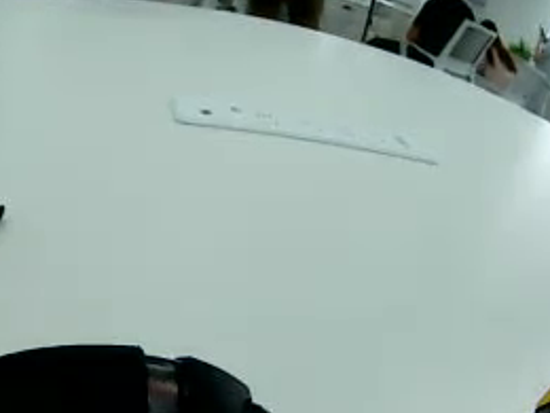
<question>Report the depth value at the surface at x=119, y=157.</question>
<answer>Its depth is about 290 mm.</answer>
<question>What's the straight distance from the surface at x=176, y=411 over to the surface at x=100, y=56?</question>
<answer>Around 476 mm.</answer>
<question>How far does the camera sit from the surface at x=216, y=286?</question>
<answer>I'd say 220 mm.</answer>
<question>Which object, the surface at x=474, y=267 or the surface at x=176, y=411, has more distance to the camera?</question>
<answer>That would be the surface at x=474, y=267.</answer>
